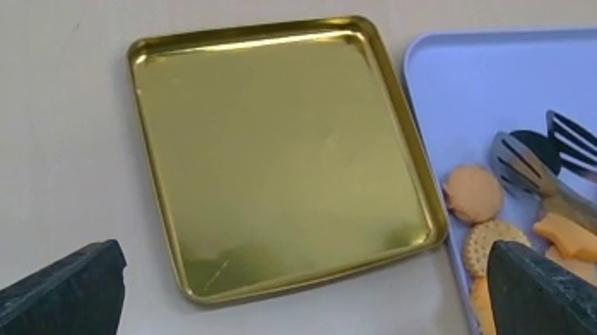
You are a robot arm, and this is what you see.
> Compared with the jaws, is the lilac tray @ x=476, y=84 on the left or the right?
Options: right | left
right
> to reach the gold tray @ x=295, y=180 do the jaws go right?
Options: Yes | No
No
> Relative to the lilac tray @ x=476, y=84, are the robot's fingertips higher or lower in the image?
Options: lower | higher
lower
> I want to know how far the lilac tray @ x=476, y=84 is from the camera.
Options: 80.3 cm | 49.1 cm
49.1 cm
